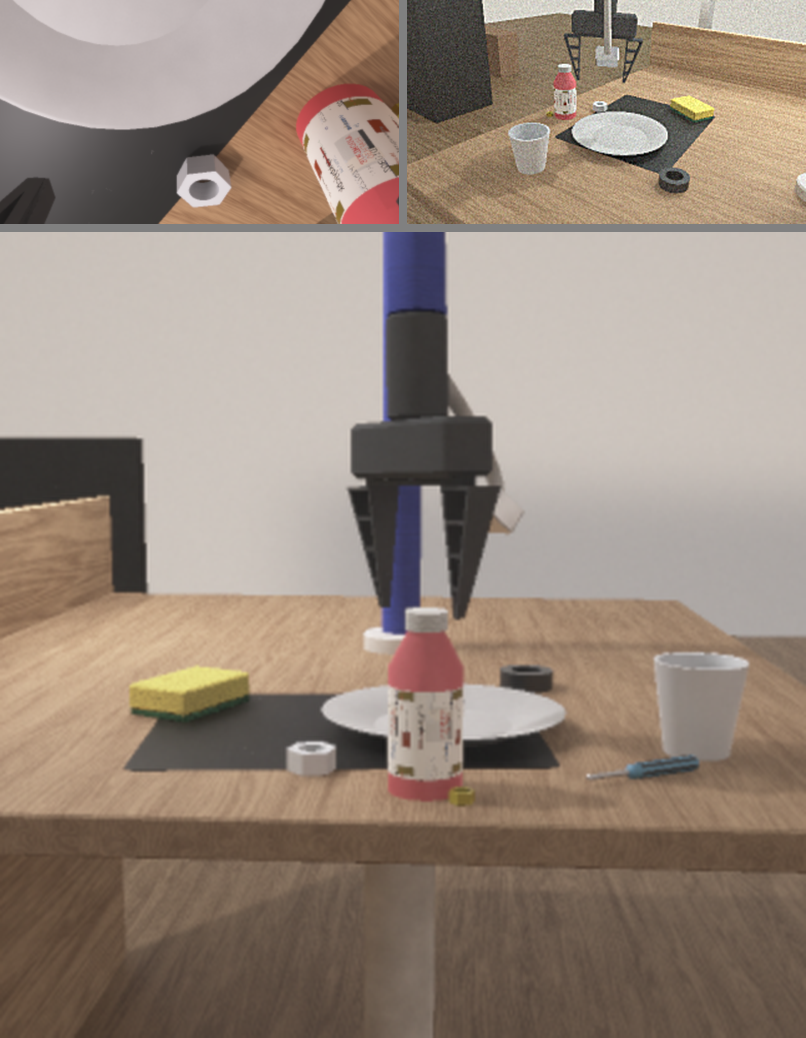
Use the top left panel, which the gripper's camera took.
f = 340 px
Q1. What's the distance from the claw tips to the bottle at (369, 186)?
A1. The bottle at (369, 186) is 8.7 centimeters away.

